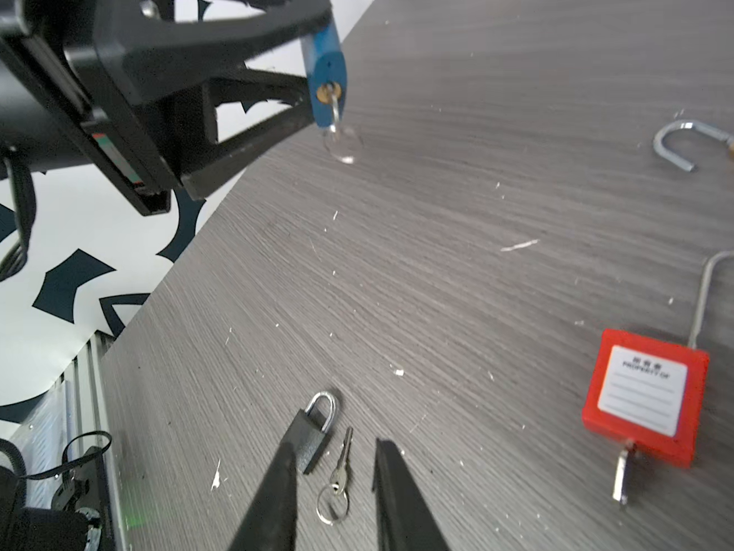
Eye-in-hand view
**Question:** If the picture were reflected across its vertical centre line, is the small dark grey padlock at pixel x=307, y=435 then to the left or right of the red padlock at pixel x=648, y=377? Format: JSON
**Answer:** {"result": "right"}

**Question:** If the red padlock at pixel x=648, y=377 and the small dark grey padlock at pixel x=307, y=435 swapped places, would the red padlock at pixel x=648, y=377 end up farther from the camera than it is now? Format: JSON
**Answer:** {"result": "yes"}

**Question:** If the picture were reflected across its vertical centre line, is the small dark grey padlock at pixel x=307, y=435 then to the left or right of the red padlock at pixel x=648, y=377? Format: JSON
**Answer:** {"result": "right"}

